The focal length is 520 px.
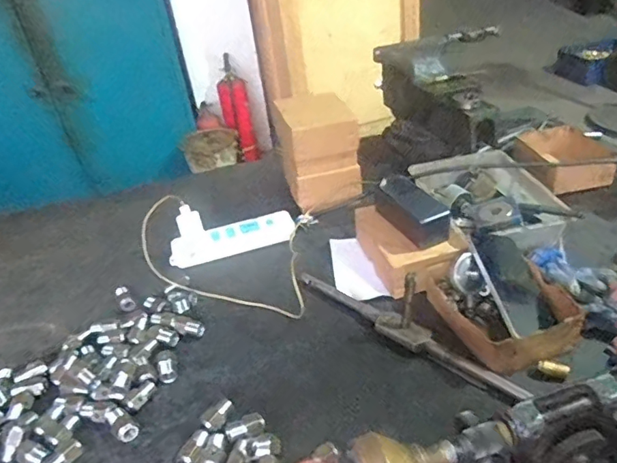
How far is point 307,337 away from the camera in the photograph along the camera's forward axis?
28.22 inches

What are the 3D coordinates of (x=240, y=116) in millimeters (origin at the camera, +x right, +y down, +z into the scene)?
(-329, -555, 2530)

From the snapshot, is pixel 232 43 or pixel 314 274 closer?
pixel 314 274

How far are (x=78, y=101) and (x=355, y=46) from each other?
121.3 cm

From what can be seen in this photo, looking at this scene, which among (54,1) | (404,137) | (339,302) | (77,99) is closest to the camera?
(339,302)

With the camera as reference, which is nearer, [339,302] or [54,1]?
[339,302]

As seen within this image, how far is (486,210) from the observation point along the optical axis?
821mm

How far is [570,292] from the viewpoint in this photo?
672mm

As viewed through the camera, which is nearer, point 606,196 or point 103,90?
point 606,196

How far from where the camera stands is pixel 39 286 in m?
0.892

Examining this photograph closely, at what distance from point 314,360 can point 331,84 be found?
6.160 feet

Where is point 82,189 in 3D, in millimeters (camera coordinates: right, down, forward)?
(-1040, -192, 2416)

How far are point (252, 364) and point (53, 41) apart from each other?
75.76 inches

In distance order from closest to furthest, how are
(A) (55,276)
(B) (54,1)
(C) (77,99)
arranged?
1. (A) (55,276)
2. (B) (54,1)
3. (C) (77,99)

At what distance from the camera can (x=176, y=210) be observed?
0.861 meters

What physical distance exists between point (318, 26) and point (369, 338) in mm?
1791

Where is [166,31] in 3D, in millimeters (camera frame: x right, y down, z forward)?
(-619, -869, 2288)

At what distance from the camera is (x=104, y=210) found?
3.612 ft

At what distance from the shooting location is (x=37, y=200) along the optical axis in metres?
2.419

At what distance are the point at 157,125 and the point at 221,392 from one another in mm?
1968

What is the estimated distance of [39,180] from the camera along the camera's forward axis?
238.6 centimetres

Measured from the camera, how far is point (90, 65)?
7.211 ft

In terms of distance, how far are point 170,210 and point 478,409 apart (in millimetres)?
555
